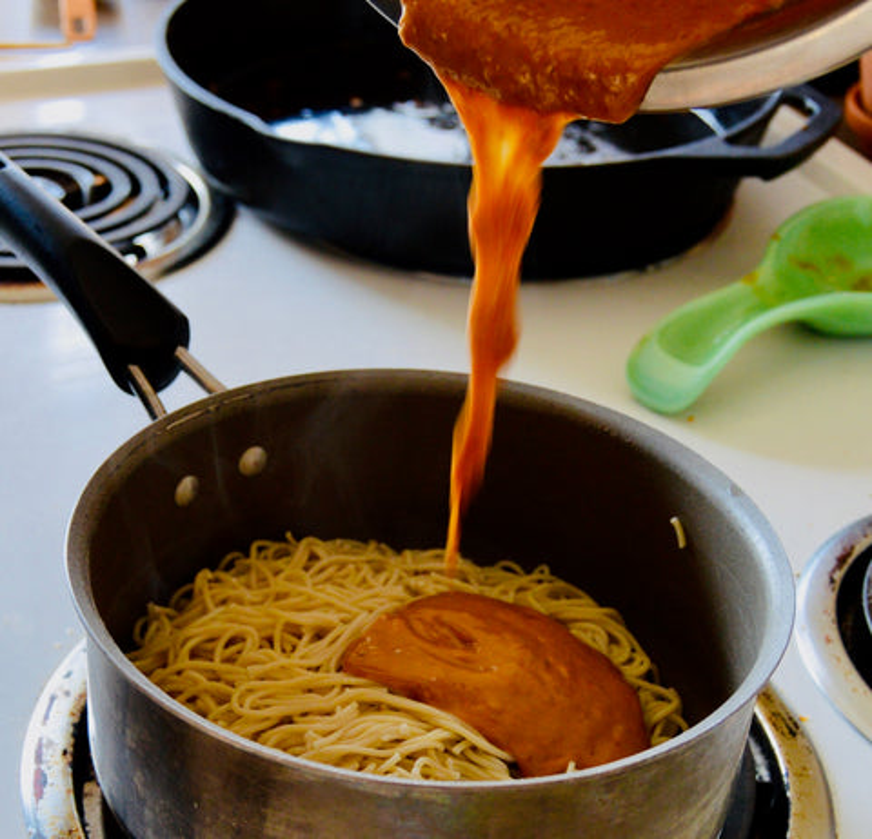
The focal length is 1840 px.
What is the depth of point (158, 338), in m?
0.58
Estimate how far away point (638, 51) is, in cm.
51.9
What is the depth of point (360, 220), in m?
0.75
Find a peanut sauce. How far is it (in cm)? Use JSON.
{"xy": [505, 680], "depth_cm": 54.3}
